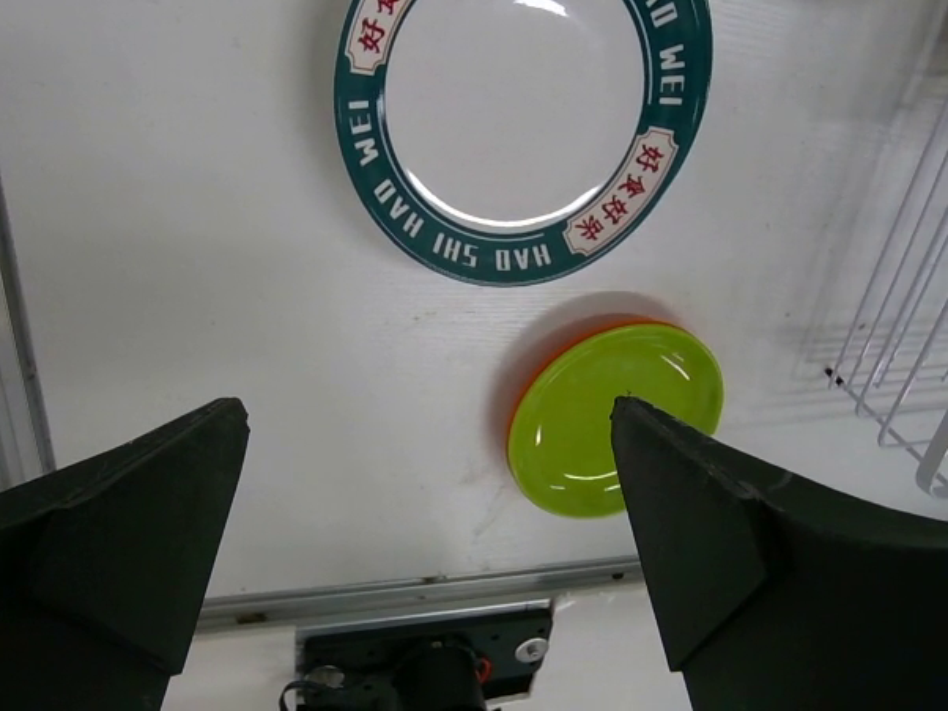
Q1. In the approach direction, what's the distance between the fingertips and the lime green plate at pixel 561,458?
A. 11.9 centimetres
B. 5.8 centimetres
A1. A. 11.9 centimetres

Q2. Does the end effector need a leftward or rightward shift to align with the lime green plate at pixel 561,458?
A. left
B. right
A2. B. right

